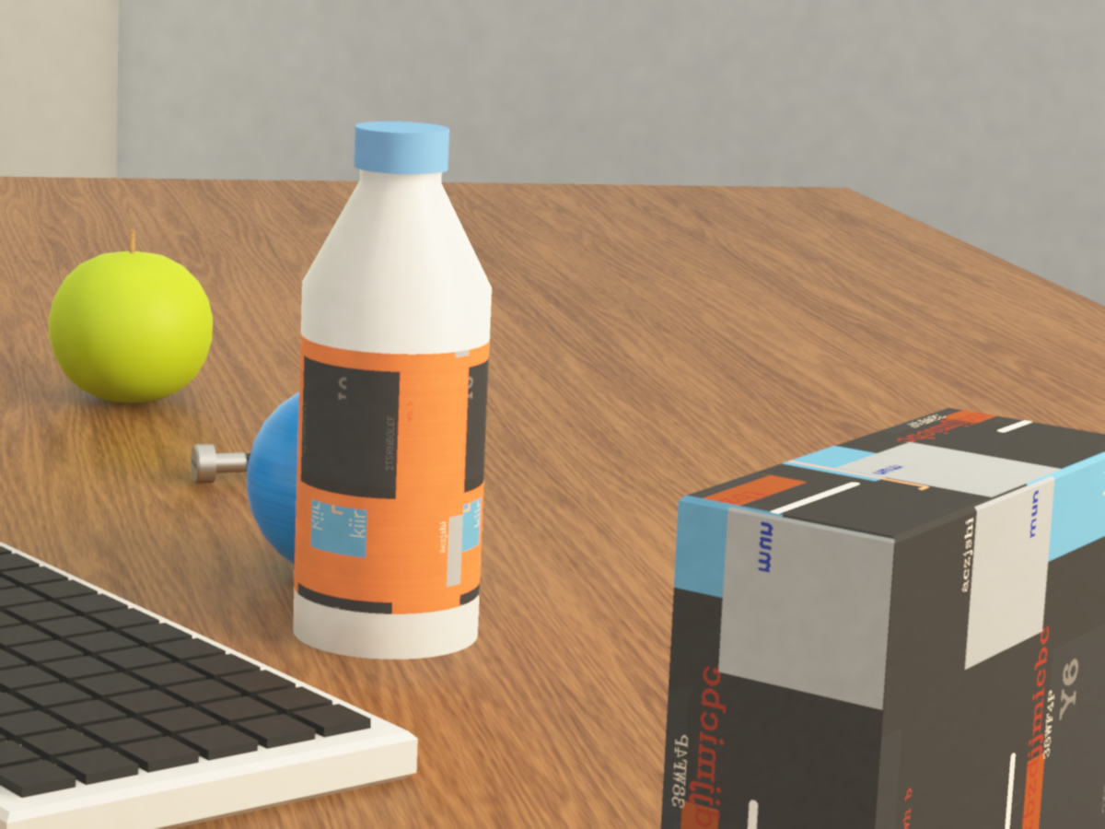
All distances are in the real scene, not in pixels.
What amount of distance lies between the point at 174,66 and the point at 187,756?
147.05 inches

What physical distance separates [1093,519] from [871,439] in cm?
3.8

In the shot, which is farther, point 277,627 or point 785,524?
point 277,627

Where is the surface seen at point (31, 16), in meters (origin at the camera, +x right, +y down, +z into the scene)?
(-0.765, -0.585, 4.379)

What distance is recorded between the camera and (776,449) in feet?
4.21

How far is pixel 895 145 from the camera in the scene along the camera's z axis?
3718mm

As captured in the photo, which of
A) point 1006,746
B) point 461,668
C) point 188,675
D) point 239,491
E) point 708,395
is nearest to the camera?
point 1006,746

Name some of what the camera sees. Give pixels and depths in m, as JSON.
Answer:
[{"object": "bolt", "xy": [215, 462], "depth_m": 1.171}]

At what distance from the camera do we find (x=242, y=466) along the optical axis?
1178mm

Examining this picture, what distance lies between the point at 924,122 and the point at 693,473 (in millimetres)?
2520

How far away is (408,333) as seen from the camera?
0.94 m

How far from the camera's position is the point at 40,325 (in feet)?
4.86

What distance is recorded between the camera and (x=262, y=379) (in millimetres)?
1377

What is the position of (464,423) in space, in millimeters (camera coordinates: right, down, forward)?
(-28, 3, 953)

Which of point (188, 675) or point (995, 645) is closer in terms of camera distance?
point (995, 645)

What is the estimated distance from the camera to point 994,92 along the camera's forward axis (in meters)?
3.62

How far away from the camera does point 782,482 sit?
45.5 cm

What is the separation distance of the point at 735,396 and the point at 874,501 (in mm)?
943
